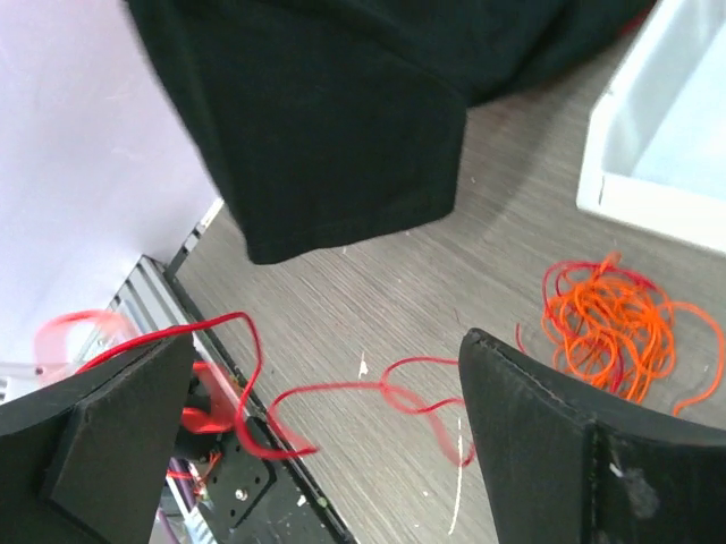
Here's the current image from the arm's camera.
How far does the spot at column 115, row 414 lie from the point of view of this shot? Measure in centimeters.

9.4 cm.

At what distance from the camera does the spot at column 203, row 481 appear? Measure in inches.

18.7 in.

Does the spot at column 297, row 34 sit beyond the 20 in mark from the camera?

No.

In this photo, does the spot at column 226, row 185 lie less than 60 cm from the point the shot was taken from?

Yes.

